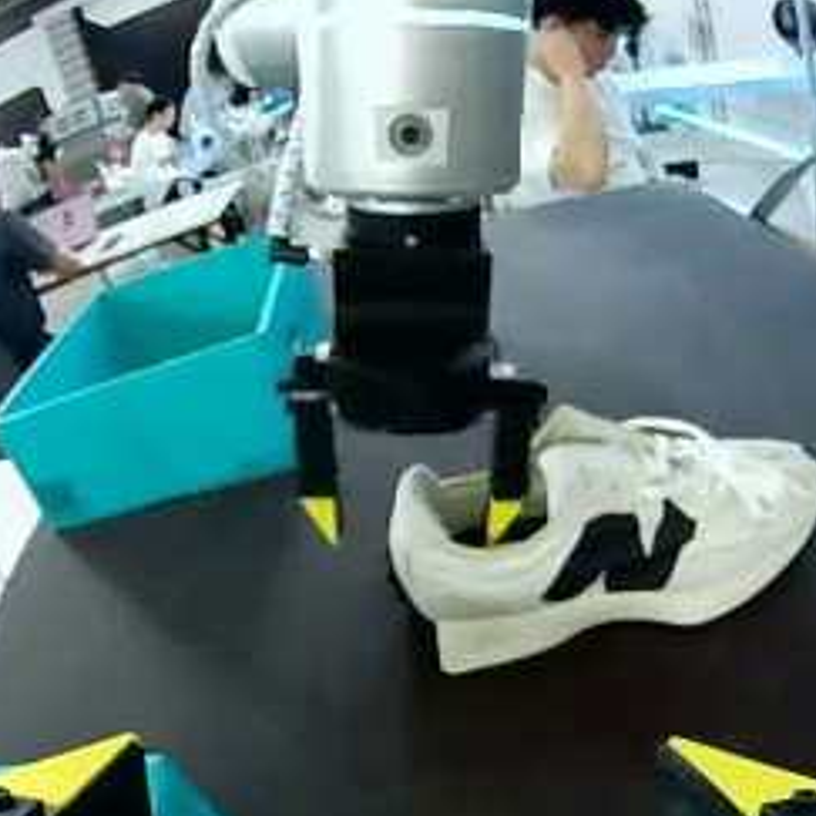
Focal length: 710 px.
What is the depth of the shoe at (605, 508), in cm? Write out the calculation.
True size ≈ 12.6 cm
Edge pixels: (586, 416), (628, 620)
Size in pixels = √((628 - 586)² + (620 - 416)²) = 208 px
Distance = focal length × true size / size in pixels = 710 × 12.6 / 208 = 43.0 cm
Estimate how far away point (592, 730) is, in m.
0.372
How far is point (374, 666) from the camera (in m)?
0.451
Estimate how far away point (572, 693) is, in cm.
39.6
